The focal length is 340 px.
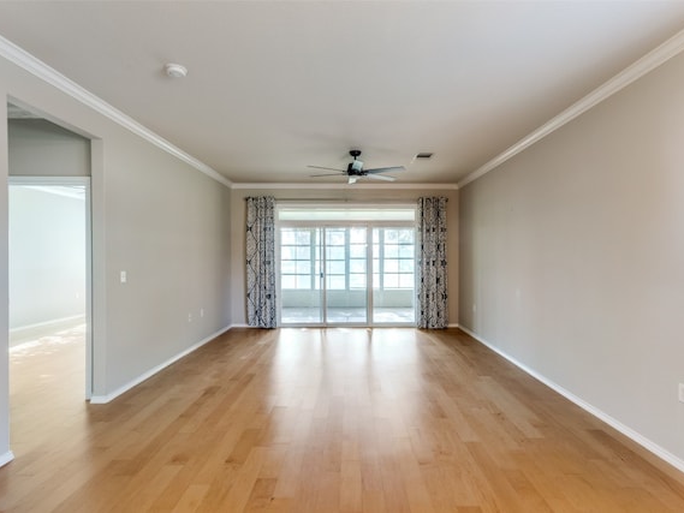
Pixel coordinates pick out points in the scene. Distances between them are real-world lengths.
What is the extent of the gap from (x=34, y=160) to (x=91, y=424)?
8.20ft

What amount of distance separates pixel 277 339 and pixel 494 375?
3.30m

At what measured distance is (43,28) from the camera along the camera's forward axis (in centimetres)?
208

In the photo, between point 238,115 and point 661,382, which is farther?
point 238,115

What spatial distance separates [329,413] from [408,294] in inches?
155

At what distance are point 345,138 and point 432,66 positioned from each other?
63.6 inches

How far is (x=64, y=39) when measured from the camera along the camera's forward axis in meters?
2.18

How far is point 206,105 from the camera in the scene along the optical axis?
3.08 meters

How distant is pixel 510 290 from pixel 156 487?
4099 mm

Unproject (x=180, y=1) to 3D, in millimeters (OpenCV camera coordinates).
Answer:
(-845, -1341, 1824)

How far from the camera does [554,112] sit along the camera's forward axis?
10.3 ft

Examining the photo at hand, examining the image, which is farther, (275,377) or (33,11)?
(275,377)

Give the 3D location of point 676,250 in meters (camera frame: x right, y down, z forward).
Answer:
(2.12, -0.04, 2.10)

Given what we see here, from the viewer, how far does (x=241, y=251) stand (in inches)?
257

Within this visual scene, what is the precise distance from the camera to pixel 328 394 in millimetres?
3314

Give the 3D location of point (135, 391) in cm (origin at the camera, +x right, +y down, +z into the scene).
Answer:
(-205, 134, 347)

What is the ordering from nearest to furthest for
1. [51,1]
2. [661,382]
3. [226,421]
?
[51,1], [661,382], [226,421]

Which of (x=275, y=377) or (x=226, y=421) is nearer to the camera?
(x=226, y=421)

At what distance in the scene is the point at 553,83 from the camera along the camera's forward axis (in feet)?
8.61

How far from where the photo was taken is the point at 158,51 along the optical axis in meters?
2.27

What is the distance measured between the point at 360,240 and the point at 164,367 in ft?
12.3

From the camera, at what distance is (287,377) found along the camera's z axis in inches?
150

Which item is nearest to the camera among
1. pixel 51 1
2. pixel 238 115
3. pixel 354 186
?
pixel 51 1
